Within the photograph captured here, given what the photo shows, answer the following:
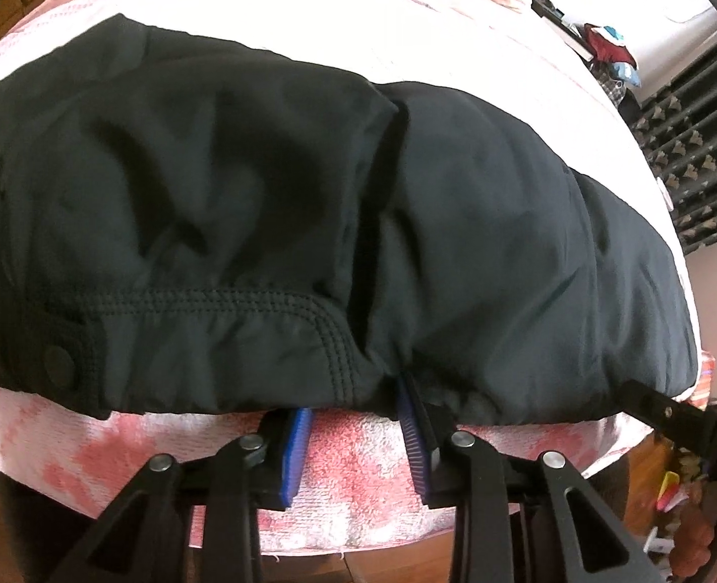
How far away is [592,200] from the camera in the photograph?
16.6cm

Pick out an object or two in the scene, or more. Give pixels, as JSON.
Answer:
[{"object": "pink-and-white fleece blanket", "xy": [355, 473]}]

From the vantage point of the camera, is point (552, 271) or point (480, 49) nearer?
point (552, 271)

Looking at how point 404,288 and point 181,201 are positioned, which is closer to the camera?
point 181,201

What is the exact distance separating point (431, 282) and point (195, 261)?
79 mm

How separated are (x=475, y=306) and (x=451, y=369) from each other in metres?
0.03

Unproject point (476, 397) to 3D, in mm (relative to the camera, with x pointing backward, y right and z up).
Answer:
(-110, 46, -41)

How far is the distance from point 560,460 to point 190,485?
9.8cm

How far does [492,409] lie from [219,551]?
0.364 feet

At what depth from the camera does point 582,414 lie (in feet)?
0.43

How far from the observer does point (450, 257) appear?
10.7 centimetres

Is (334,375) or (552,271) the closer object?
(334,375)

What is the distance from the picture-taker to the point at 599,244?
161mm

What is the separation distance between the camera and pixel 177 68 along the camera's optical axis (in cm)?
7.9

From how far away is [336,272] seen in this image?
99 millimetres

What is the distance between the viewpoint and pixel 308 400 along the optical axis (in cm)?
9.2

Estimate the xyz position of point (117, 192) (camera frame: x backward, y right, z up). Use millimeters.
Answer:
(-77, -80, 34)

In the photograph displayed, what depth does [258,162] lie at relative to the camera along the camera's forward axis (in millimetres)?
92
